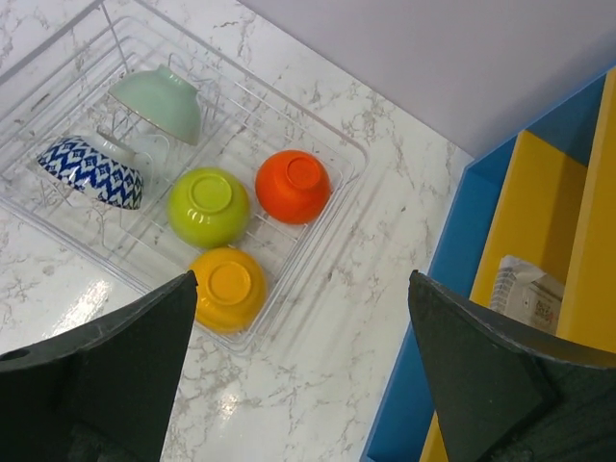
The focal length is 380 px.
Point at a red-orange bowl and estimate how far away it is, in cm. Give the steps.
Location: (294, 188)
Endpoints: (266, 160), (319, 213)
Span in pixels = √((319 - 266)² + (213 - 160)²) = 75 px
True span ≈ 10.5 cm
Depth = focal length · true span / span in pixels = 380 · 10.5 / 75 = 53.2 cm
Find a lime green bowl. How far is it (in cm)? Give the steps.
Location: (208, 206)
Endpoints: (166, 207), (249, 207)
Span in pixels = 249 - 166 = 83 px
True span ≈ 10.3 cm
Depth = focal length · true span / span in pixels = 380 · 10.3 / 83 = 47.2 cm
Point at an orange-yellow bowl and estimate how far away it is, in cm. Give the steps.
Location: (232, 291)
Endpoints: (224, 248), (235, 332)
Span in pixels = √((235 - 224)² + (332 - 248)²) = 85 px
True span ≈ 10.2 cm
Depth = focal length · true span / span in pixels = 380 · 10.2 / 85 = 45.6 cm
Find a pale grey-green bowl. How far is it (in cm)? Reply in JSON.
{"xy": [159, 95], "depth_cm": 44.3}
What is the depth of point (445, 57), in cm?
55.9
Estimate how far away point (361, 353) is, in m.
0.53
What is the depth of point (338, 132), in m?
0.62
